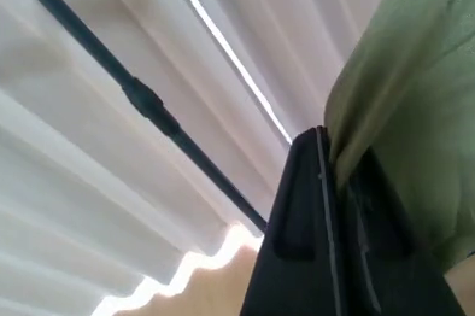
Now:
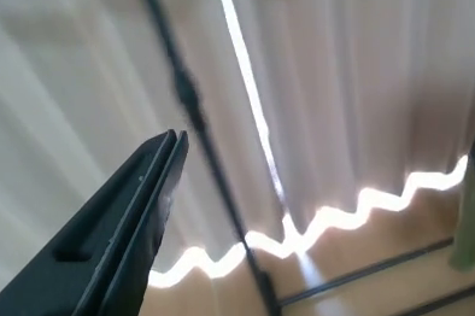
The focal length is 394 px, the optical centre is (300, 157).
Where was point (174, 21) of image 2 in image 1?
[136, 18]
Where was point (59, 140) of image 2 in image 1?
[72, 160]
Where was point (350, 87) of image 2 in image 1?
[345, 37]
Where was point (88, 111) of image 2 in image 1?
[88, 128]
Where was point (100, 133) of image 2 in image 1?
[107, 145]
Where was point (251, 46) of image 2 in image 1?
[224, 23]
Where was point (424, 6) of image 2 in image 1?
out of view
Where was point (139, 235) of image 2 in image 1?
on the gripper
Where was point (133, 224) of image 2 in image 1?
on the gripper
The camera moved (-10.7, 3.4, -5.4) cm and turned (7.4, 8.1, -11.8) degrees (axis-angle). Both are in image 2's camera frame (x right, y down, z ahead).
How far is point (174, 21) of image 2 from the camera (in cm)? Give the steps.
Same point in image 1: (136, 18)
Lens distortion: small
Corrected for the turn = (136, 18) rotated by (-7.4, -8.1, 11.8) degrees = (104, 29)
Disparity in x = 104 - 174 = -70 px
Pixels from centre = 104 - 300 = -196 px
Depth = (focal length · move right - pixels from centre · move ahead) / disparity = (394 · (-10.7) - (-196) · (-5.4)) / (-70) = (-4215.8 - 1058.4) / (-70) = -5274.2 / (-70) = 75.3 cm
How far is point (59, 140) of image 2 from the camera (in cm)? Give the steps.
Same point in image 1: (72, 160)
Lens distortion: small
Corrected for the turn = (72, 160) rotated by (-7.4, -8.1, 11.8) degrees = (-10, 156)
Disparity in x = -10 - 59 = -69 px
Pixels from centre = -10 - 300 = -310 px
Depth = (focal length · move right - pixels from centre · move ahead) / disparity = (394 · (-10.7) - (-310) · (-5.4)) / (-69) = (-4215.8 - 1674) / (-69) = -5889.8 / (-69) = 85.4 cm
